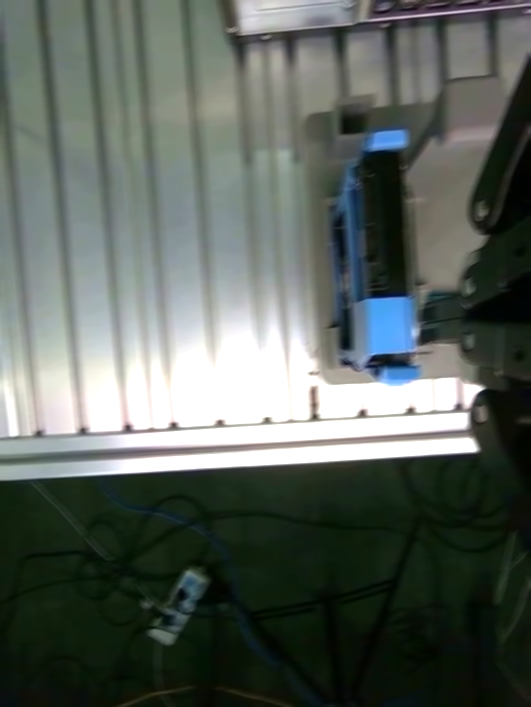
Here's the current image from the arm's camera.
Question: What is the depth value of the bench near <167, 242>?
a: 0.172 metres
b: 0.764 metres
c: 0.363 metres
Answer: c: 0.363 metres

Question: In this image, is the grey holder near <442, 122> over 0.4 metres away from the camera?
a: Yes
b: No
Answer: b: No

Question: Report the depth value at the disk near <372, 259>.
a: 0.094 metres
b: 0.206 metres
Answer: b: 0.206 metres

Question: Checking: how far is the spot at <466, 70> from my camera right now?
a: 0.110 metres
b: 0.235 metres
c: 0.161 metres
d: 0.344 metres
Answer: d: 0.344 metres

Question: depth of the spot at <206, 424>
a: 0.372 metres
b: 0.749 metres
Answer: a: 0.372 metres

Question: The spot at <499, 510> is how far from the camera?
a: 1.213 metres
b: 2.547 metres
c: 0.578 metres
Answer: a: 1.213 metres

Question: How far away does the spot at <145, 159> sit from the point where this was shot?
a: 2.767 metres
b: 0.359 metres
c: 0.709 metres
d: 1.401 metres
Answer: b: 0.359 metres

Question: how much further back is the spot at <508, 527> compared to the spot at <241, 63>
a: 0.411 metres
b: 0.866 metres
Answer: b: 0.866 metres

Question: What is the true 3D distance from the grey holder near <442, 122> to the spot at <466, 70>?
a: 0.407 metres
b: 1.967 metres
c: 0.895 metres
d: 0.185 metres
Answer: d: 0.185 metres

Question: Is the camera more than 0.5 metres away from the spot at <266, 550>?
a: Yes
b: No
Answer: a: Yes

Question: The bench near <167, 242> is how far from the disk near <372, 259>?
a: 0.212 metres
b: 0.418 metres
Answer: a: 0.212 metres

